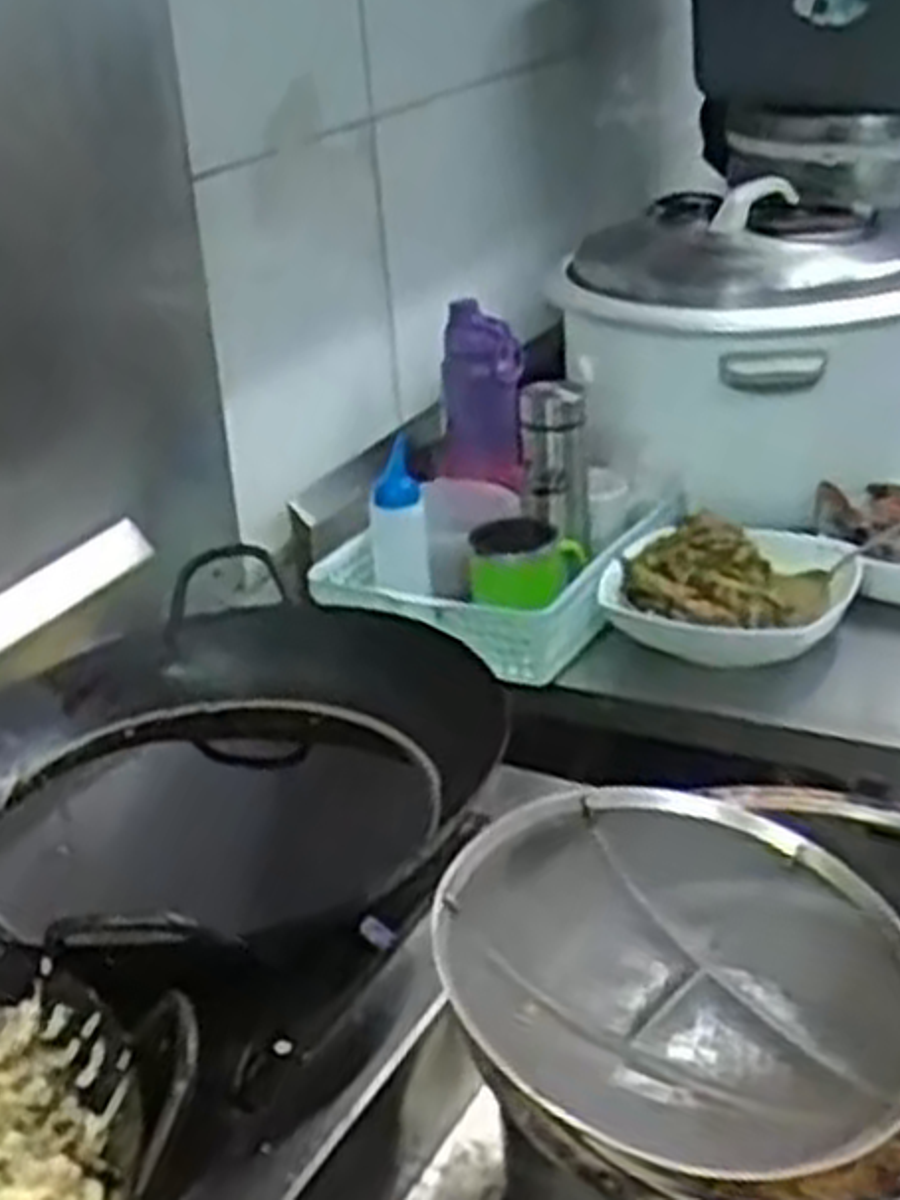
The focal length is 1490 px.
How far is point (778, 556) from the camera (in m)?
1.37
